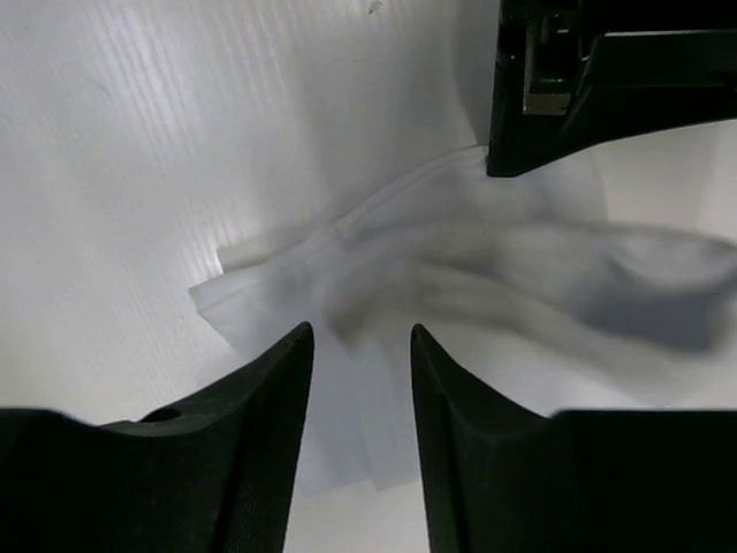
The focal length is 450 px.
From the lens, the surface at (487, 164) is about 186 millimetres away.
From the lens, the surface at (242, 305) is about 227 millimetres away.
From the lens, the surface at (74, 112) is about 184 millimetres away.
